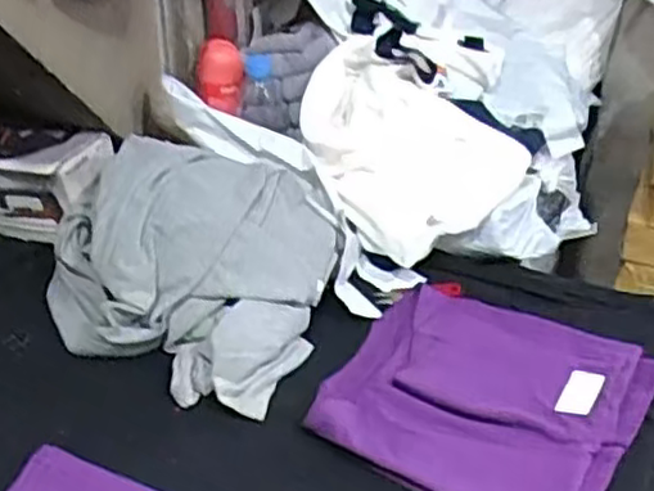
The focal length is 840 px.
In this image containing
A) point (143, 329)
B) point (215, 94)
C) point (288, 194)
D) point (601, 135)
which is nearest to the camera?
point (143, 329)

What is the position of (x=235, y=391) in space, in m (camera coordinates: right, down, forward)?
(-0.092, 0.147, 0.840)

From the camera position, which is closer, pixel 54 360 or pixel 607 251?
pixel 54 360

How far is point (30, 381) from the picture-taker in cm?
90.6

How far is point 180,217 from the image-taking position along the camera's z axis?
90.8 cm

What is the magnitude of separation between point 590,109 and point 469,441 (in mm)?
855

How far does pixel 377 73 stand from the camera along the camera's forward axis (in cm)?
104.7

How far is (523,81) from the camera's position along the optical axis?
117.4 centimetres

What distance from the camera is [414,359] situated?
0.879 metres

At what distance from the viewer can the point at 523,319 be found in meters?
0.923

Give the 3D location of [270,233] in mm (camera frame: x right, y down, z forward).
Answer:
(-63, -14, 931)

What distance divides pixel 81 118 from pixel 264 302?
0.353 metres

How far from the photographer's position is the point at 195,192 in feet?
3.090

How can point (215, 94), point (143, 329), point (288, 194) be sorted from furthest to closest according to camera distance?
point (215, 94) → point (288, 194) → point (143, 329)

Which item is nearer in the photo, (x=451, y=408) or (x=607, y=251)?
(x=451, y=408)

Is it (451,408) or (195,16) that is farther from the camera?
(195,16)

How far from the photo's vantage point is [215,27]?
109.4cm

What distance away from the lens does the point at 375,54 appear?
1.054 m

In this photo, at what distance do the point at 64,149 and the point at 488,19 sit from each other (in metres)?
0.625

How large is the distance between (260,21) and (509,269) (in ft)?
1.657

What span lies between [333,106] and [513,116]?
26.1cm

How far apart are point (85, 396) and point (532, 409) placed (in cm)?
47.0

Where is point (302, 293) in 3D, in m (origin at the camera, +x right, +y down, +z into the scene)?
(-0.027, 0.054, 0.935)
